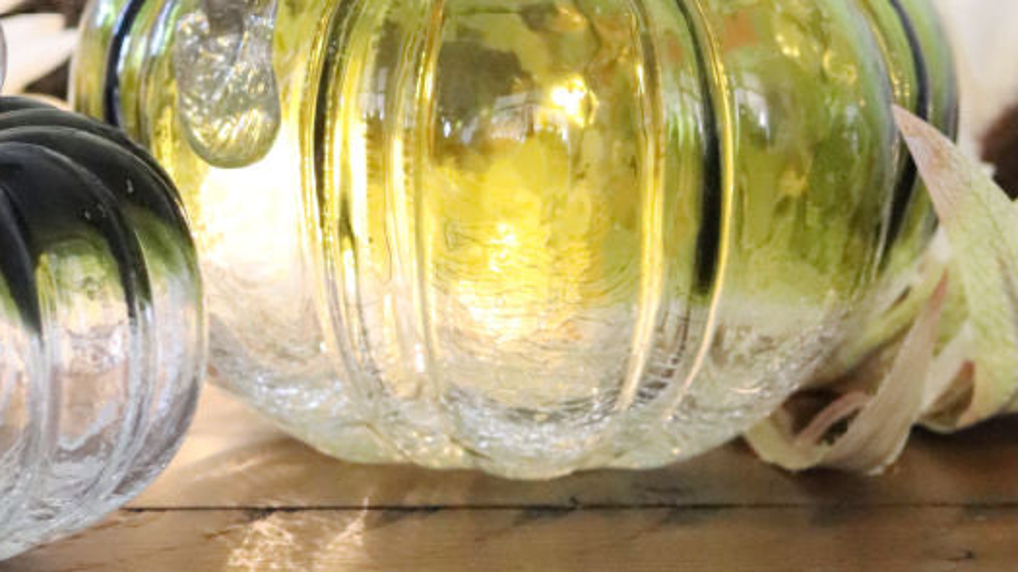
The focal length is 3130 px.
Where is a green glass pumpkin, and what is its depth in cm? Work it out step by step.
Location: (553, 177)
Edge pixels: (196, 231), (949, 115)
Size in the image = √((949 - 196)² + (231 - 115)²) = 762 px
Physical size ≈ 13.1 cm
Distance from the camera = focal length × physical size / size in the image = 3130 × 13.1 / 762 = 53.8 cm
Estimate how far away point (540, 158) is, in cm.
52.6
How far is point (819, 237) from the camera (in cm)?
54.4
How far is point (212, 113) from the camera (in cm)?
54.0
